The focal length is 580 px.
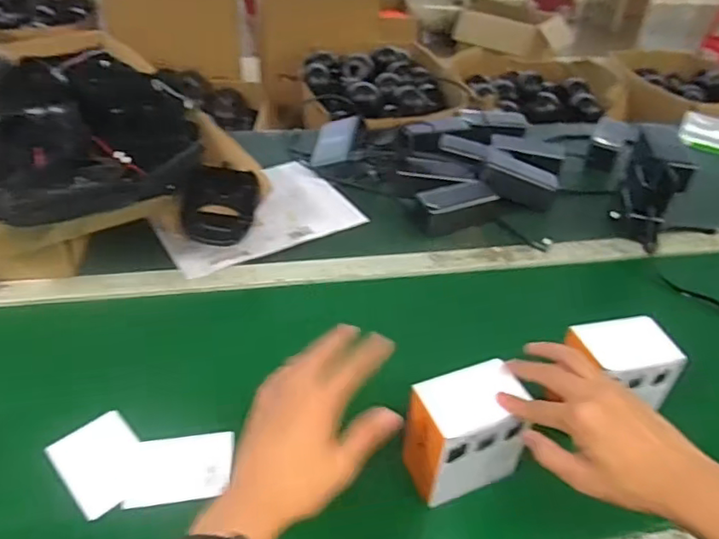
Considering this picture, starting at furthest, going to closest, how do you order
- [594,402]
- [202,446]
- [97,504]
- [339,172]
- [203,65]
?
[203,65] → [339,172] → [202,446] → [97,504] → [594,402]

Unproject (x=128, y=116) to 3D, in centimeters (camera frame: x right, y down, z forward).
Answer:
(-34.9, -23.2, 87.3)

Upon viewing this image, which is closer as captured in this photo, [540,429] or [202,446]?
[540,429]

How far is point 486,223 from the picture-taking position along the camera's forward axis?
0.913m

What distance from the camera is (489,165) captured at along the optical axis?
0.962 meters

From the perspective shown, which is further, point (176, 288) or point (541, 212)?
point (541, 212)

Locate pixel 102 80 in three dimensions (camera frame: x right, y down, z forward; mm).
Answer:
(-393, -290, 883)

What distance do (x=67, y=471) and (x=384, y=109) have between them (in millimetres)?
1473

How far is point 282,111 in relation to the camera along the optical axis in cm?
190.5

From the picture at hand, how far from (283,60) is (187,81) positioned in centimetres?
52.0

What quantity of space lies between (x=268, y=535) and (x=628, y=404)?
0.287 meters

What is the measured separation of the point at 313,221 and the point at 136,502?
1.525ft

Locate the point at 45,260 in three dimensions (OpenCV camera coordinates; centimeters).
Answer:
(-39.6, -1.2, 73.7)

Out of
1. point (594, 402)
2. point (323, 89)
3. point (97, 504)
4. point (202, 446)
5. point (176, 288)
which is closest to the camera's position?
point (594, 402)

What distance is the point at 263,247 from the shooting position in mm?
842

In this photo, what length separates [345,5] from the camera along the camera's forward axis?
2.370m

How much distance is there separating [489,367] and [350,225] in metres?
0.397

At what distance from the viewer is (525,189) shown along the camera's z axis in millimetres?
967

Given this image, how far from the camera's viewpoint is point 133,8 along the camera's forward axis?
7.230ft

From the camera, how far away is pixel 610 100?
210.8 centimetres

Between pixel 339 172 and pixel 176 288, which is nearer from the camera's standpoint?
pixel 176 288

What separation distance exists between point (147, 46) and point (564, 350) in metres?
2.243

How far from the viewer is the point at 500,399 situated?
21.19 inches
